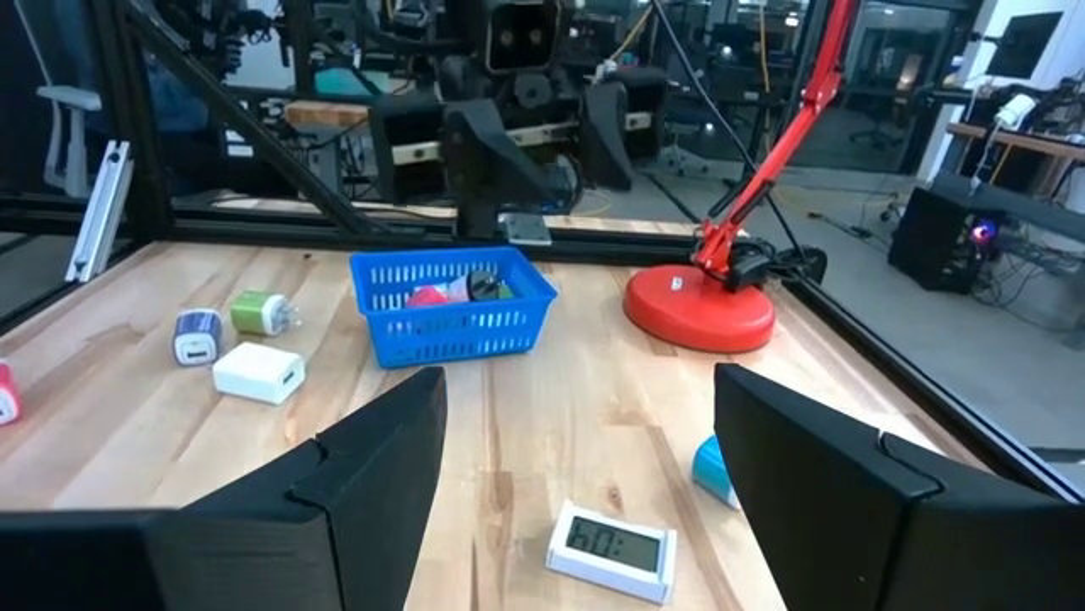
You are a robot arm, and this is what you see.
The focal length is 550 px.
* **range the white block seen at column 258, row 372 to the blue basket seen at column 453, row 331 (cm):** 13.8
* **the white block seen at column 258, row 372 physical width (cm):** 3.7
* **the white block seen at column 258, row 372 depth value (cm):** 37.5
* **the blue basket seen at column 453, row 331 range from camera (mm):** 424
